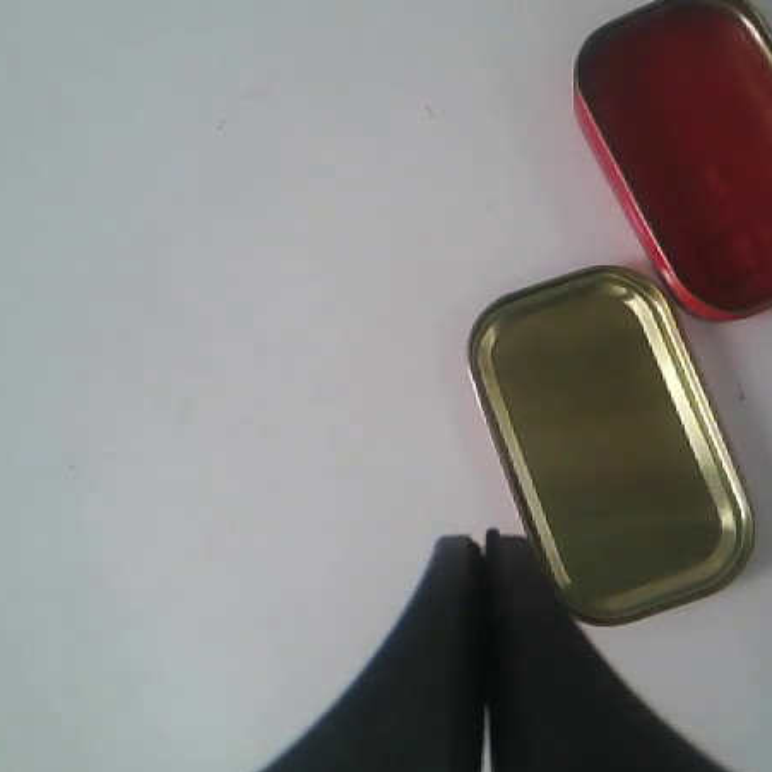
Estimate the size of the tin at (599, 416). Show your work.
Real size ≈ 13.6 cm
Endpoints: (549, 282), (670, 604)
Apparent size = √((670 − 549)² + (604 − 282)²) = 344 px
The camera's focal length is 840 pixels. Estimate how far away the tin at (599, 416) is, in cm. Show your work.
Distance = focal length × real size / apparent size = 840 × 13.6 / 344 = 33.2 cm
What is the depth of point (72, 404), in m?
0.346
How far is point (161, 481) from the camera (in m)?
0.339
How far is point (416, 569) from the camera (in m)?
0.331
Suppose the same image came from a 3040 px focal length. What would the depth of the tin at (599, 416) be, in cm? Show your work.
Distance = focal length × real size / apparent size = 3040 × 13.6 / 344 = 120.2 cm
